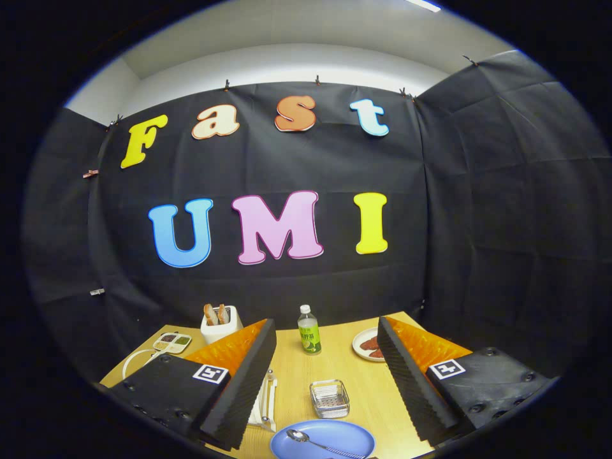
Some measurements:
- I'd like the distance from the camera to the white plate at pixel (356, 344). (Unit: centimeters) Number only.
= 57.6
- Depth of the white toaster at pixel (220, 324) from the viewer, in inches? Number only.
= 21.9
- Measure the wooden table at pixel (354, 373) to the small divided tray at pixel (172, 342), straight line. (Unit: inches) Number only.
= 26.9
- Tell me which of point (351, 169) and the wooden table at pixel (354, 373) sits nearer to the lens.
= wooden table at pixel (354, 373)
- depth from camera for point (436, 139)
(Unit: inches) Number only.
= 31.1
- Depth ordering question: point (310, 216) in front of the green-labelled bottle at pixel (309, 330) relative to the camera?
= no
